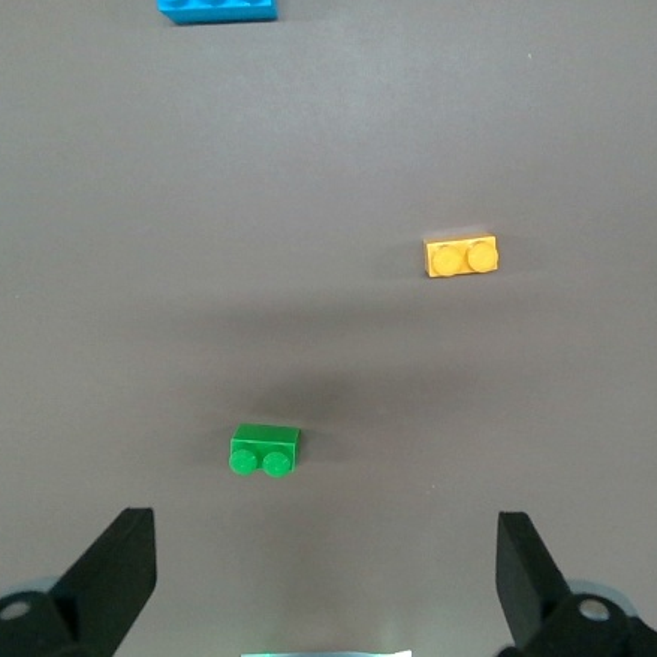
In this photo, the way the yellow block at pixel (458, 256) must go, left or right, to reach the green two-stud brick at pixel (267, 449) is left.
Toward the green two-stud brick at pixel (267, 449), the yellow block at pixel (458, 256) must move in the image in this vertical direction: down.
